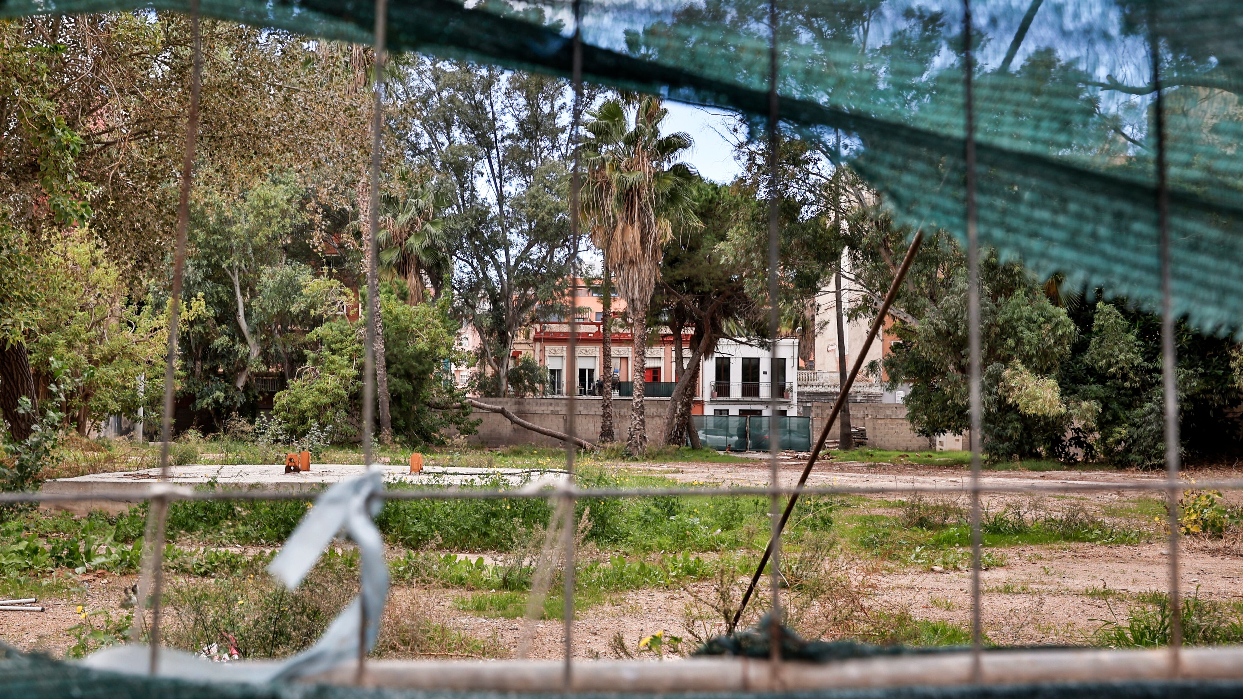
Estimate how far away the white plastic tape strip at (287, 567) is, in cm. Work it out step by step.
Endpoints: (88, 666), (378, 465)
Physical span ≈ 43.8 cm
Apparent span = √((378 − 88)² + (666 − 465)²) = 353 px
Focal length ≈ 1060 px
Distance = focal length × physical span ÷ apparent span = 1060 × 43.8 ÷ 353 = 131.5 cm
